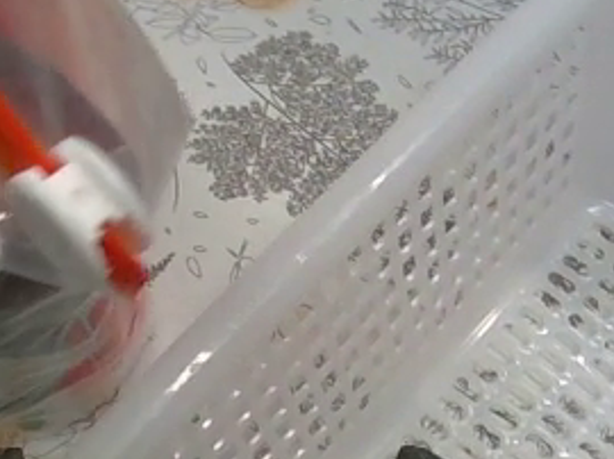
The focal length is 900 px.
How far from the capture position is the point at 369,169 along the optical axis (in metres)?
0.253

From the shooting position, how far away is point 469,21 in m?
0.414

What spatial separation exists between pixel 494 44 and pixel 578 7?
0.030 meters

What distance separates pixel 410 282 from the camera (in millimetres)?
285

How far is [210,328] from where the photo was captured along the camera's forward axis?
9.07 inches

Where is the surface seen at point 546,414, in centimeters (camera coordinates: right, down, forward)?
(8.7, 6.7, 32.7)

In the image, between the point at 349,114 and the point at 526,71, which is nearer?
the point at 526,71

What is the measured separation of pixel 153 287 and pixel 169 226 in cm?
2.8

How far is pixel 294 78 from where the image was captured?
399 mm

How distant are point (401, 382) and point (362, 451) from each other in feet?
0.092

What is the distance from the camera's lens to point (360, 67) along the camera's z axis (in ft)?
1.321

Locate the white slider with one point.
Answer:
(83,210)

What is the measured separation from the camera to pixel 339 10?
1.369 ft

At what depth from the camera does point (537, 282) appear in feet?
1.162

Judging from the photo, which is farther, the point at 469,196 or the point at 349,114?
the point at 349,114

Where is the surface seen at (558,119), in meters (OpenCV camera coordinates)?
(0.081, -0.035, 0.308)

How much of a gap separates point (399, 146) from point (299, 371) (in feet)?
0.230
